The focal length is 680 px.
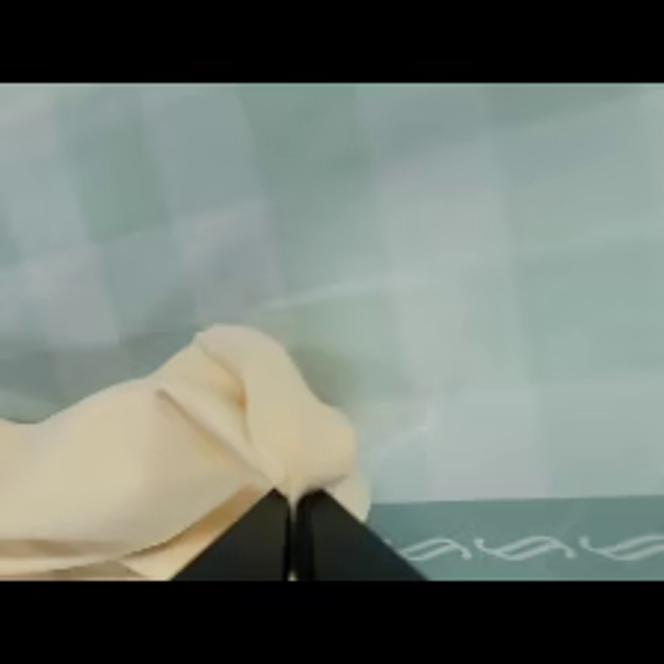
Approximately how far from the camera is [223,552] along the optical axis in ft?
0.47

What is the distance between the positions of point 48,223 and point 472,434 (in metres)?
0.19

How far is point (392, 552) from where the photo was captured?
14.6 centimetres

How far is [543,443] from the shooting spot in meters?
0.23

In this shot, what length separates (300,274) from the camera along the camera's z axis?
0.25 meters

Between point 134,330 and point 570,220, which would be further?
point 134,330

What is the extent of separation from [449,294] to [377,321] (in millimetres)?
27

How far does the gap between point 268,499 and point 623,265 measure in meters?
0.13

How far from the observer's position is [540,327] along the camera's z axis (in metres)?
0.22

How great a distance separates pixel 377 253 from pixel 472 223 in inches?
1.32

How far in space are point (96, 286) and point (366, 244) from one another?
0.400 ft

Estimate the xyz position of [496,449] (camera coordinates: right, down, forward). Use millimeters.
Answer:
(74, 29, 241)

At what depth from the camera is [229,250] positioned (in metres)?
0.26

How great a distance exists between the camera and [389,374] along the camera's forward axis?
0.819 feet

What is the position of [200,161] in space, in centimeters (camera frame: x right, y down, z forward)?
(-3.3, -7.8, 25.4)

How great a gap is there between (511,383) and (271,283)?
94 mm

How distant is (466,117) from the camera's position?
8.39 inches

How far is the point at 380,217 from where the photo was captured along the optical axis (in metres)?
0.23

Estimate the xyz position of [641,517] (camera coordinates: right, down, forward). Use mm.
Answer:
(119, 50, 229)
